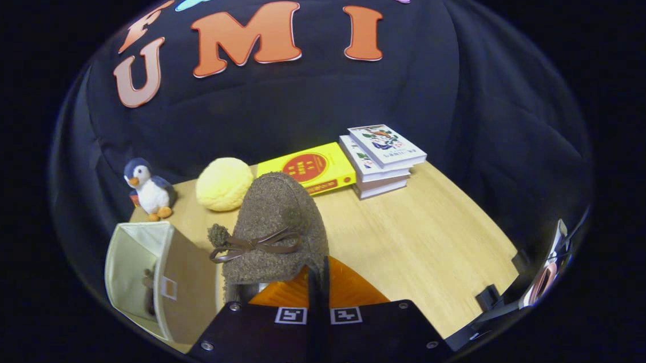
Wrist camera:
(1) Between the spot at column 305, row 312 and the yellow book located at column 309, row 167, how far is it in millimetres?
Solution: 471
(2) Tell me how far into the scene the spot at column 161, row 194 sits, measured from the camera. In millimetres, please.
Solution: 419
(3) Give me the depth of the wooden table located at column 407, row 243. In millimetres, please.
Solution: 368
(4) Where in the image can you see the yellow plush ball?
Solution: column 225, row 184
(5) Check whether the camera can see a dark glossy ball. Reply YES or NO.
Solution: NO
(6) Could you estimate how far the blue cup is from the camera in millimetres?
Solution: Blue cup not visible
